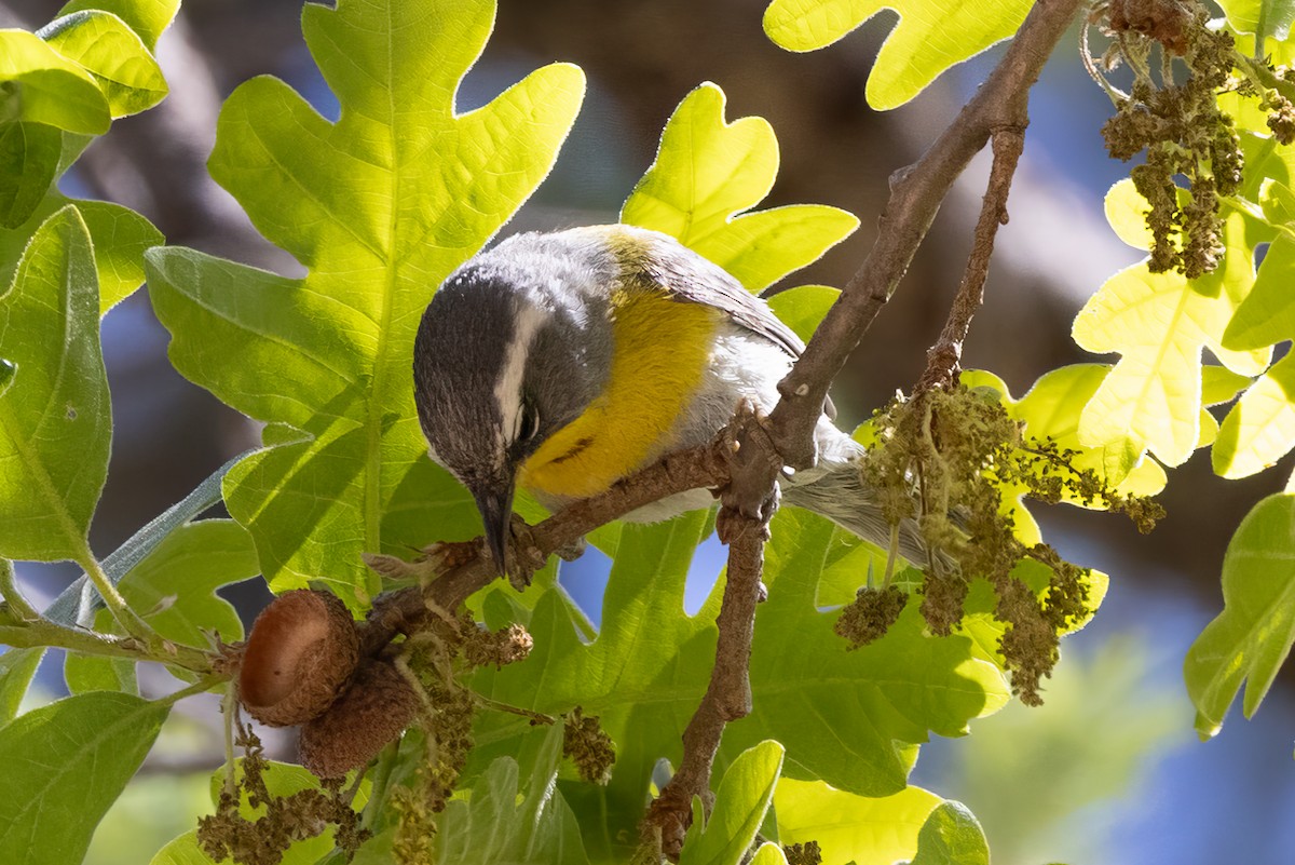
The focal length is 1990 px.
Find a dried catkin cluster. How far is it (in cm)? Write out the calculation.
Pixel: (976, 524)
Endpoints: (924, 394), (1040, 702)
Apparent span = √((1040 - 924)² + (702 - 394)²) = 329 px
Physical span ≈ 3.9 cm
Depth = focal length × physical span / apparent span = 1990 × 3.9 / 329 = 23.6 cm
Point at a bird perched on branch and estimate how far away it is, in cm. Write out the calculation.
Pixel: (608, 377)
Endpoints: (421, 334), (914, 528)
Apparent span = √((914 - 421)² + (528 - 334)²) = 530 px
Physical span ≈ 8.5 cm
Depth = focal length × physical span / apparent span = 1990 × 8.5 / 530 = 31.9 cm
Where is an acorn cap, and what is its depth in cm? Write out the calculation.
Pixel: (298, 658)
Endpoints: (261, 722), (332, 594)
Apparent span = √((332 - 261)² + (722 - 594)²) = 146 px
Physical span ≈ 1.8 cm
Depth = focal length × physical span / apparent span = 1990 × 1.8 / 146 = 24.5 cm
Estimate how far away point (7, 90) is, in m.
0.266
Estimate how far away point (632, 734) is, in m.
0.278
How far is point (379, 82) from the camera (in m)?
0.273
